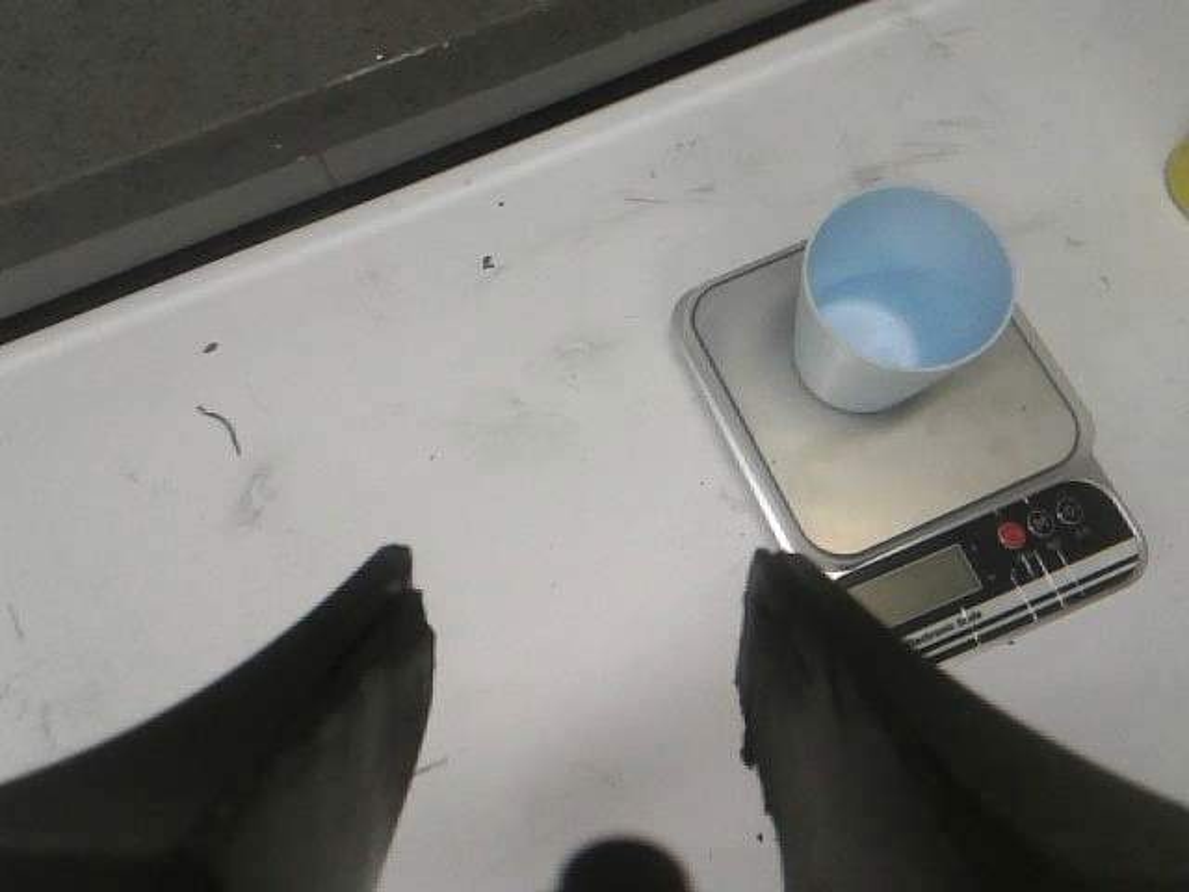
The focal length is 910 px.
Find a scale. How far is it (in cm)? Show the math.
Position in the image: (963, 510)
Edge pixels: (764, 509), (1053, 365)
Apparent size = √((1053 - 764)² + (509 - 365)²) = 323 px
Physical size ≈ 14.4 cm
Distance from the camera = focal length · physical size / apparent size = 910 · 14.4 / 323 = 40.6 cm
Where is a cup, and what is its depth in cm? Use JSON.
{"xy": [905, 274], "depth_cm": 38.3}
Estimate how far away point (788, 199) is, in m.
0.48
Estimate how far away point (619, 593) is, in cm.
41.7
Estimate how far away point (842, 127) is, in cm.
49.8
